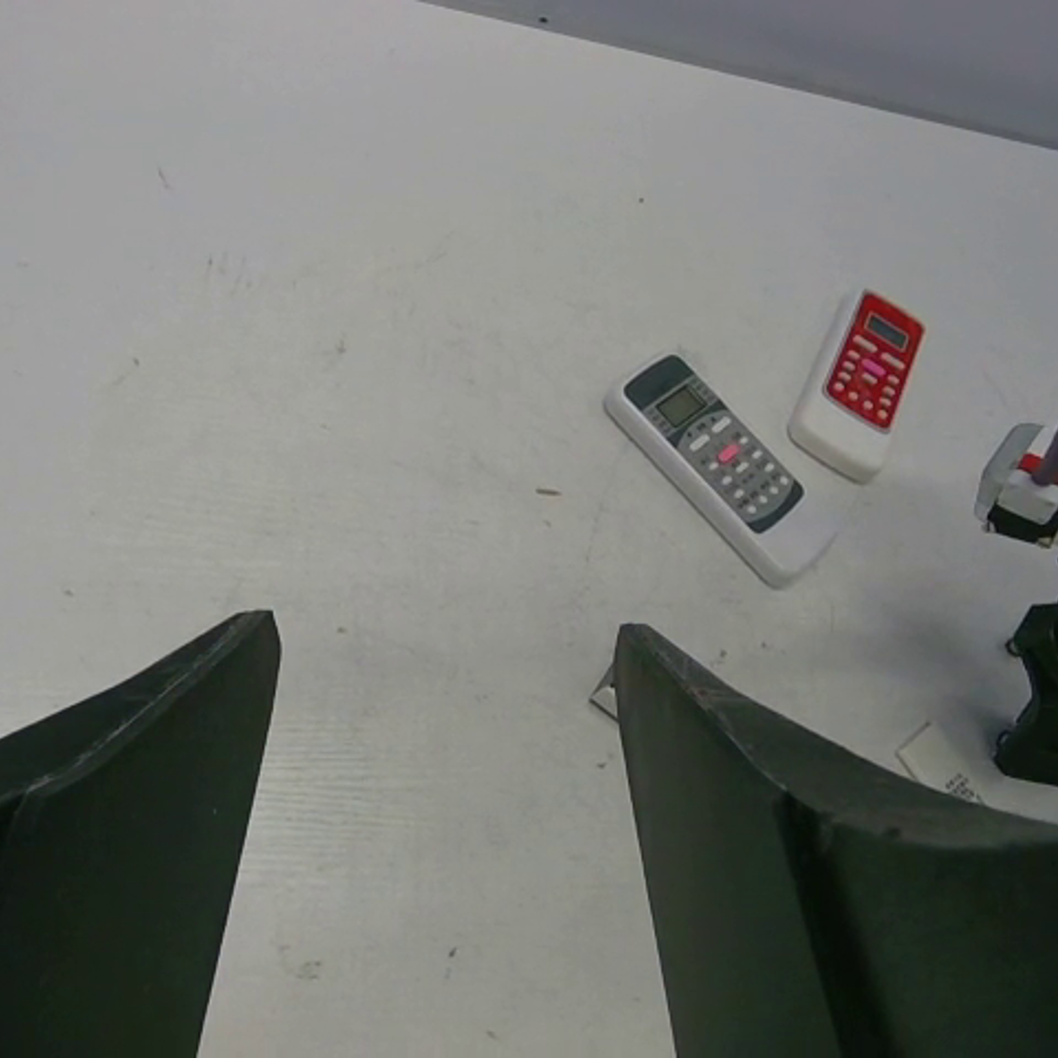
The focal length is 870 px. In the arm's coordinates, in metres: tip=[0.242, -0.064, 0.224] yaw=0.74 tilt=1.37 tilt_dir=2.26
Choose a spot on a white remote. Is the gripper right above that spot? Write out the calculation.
White remote: pixel (845, 413)
Where the gripper would land: (318, 825)
Offset right in the image ≈ 0.262 m
Offset up in the image ≈ 0.228 m
Image right, in the arm's axes = (cos(yaw), sin(yaw)) = (cos(0.74), sin(0.74)) = (0.738, 0.674)
Image up, in the arm's axes = (-sin(yaw), cos(yaw)) = (-0.674, 0.738)
Move = offset right × image right + offset up × image up = 0.262 × (0.738, 0.674) + 0.228 × (-0.674, 0.738) = (0.040, 0.345) m
Target = tip + move = (0.242, -0.064) + (0.040, 0.345) = (0.282, 0.281) m
Distance to move = √(0.040² + 0.345²) = 0.347 m
Lined up (within 0.02 m)? 0.347 ≥ 0.02, so no
